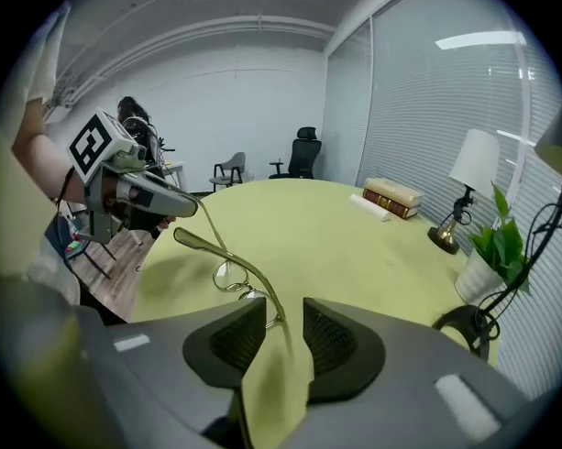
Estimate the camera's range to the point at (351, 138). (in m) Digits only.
1.193
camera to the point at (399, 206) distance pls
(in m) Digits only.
0.430
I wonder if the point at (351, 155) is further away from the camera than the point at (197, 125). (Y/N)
N
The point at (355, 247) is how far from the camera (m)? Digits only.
0.282
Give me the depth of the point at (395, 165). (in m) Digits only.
0.730
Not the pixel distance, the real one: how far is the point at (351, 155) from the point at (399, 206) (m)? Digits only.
1.056
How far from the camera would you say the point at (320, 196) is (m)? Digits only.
0.547
